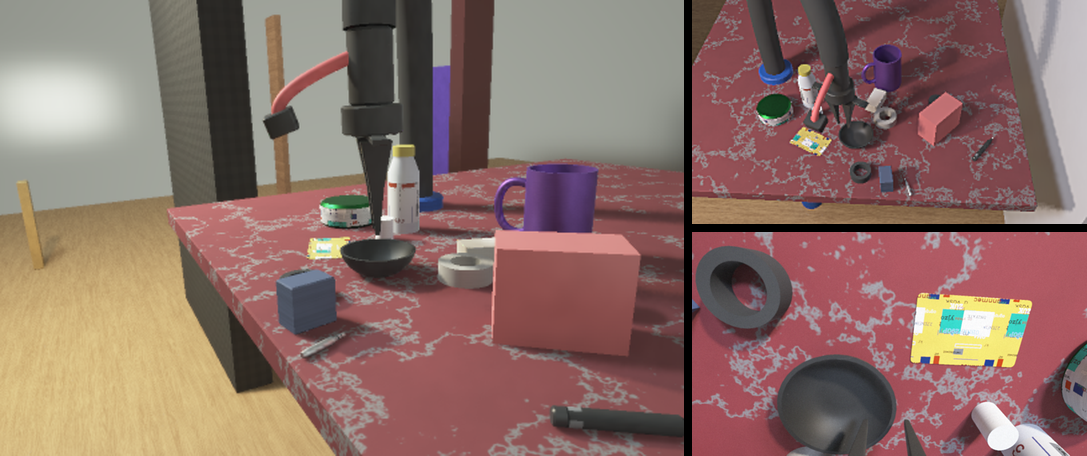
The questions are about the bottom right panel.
Along the camera's viewing axis, the bowl located at 836,403 is 7 in out.
The camera sees the surface at 1071,440 at a depth of 8 in.
In this image, the depth of the surface at 931,309 is roughly 6 in.
